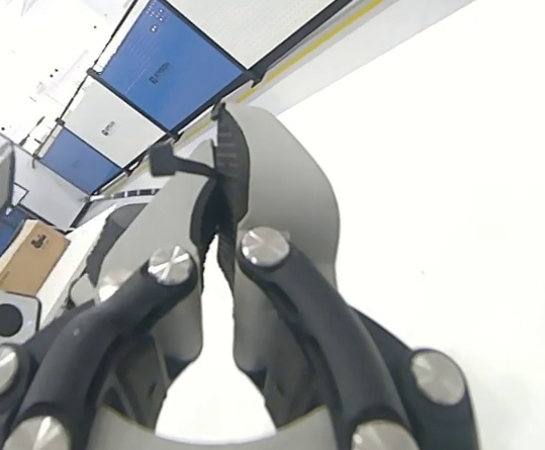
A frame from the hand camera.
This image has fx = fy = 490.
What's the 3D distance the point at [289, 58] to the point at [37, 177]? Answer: Just about 10.9 ft.
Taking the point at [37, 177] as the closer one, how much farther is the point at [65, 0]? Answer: 7.1 ft farther.
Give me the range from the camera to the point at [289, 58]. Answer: 9.3 ft, roughly.
